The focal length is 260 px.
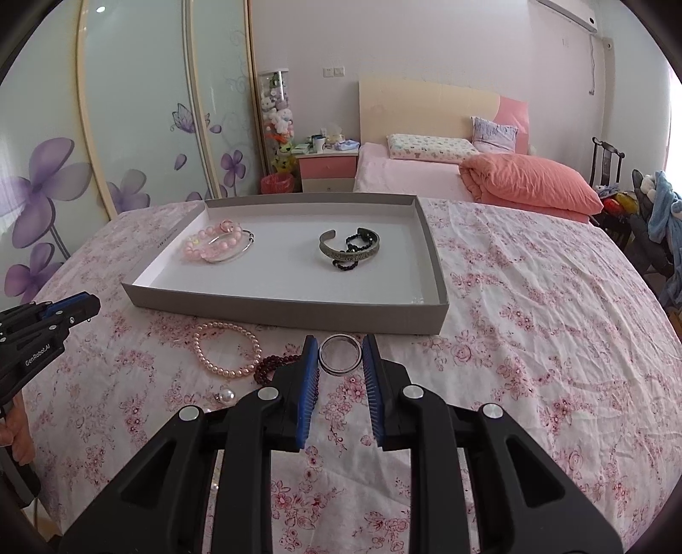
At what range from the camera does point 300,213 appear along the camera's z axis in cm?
36.4

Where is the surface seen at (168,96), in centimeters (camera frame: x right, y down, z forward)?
(-91.7, -96.0, 92.4)

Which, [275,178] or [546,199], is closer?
[546,199]

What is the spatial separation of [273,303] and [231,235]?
18.0 centimetres

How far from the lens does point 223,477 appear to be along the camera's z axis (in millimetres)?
43

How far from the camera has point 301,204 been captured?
362 millimetres

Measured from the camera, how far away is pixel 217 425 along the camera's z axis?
65 mm

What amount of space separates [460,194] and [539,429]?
49.42 inches

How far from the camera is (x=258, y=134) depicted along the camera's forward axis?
200.3cm

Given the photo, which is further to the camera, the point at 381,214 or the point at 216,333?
the point at 381,214

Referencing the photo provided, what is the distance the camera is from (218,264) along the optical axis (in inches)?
11.44

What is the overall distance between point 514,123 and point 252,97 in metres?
2.245

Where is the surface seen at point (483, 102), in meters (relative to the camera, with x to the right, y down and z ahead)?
(1.169, -1.432, 1.567)

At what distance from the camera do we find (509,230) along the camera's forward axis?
0.326 meters

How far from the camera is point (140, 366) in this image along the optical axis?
7.05 inches

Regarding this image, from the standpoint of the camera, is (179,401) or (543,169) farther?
(543,169)

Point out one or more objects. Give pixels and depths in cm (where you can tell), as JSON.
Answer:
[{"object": "silver ring", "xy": [340, 354]}, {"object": "tray", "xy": [290, 311], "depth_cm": 19.6}]

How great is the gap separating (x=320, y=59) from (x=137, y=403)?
2359mm
